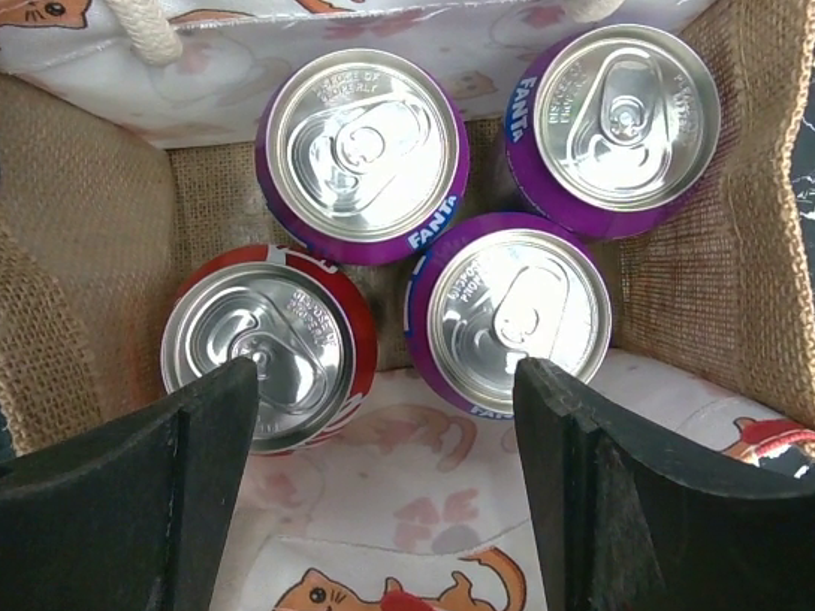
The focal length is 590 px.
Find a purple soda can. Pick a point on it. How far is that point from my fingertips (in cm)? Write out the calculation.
Where the fingertips would meet: at (386, 367), depth ≈ 14.9 cm
Purple soda can: at (362, 153), depth ≈ 16.3 cm
Forward = object depth - fingertip depth = 16.3 - 14.9 = 1.4 cm
Right of the fingertips ≈ -0.7 cm
Down from the fingertips ≈ -5.8 cm
Straight-line distance = sqrt(forward^2 + right^2 + down^2) = sqrt(1.4^2 + (-0.7)^2 + (-5.8)^2) = 6.0 cm
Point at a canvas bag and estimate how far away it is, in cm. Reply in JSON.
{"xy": [60, 277], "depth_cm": 15.9}
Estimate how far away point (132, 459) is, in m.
0.08
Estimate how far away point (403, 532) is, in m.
0.18
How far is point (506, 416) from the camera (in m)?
0.18
